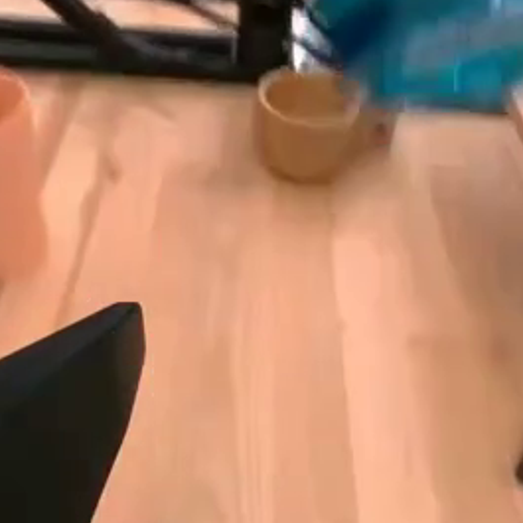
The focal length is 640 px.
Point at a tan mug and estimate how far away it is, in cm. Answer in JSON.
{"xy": [318, 125], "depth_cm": 51.6}
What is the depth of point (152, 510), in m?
0.344
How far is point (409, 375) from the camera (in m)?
0.426
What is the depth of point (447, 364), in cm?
43.7
